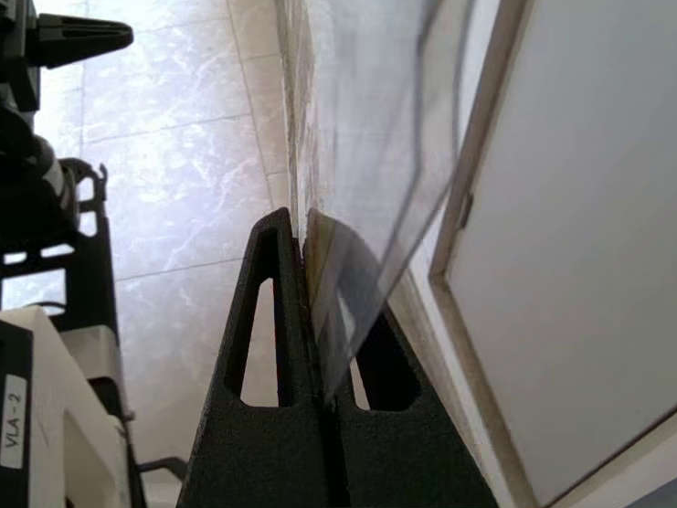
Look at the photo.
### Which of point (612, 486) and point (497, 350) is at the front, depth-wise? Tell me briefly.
Point (612, 486), I think.

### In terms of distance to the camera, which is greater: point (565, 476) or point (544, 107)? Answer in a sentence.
The farther one is point (565, 476).

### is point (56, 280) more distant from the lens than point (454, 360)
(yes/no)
no

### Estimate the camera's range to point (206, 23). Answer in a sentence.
The depth is 2236 millimeters.

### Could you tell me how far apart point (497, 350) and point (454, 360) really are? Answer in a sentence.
I get 166 millimeters.

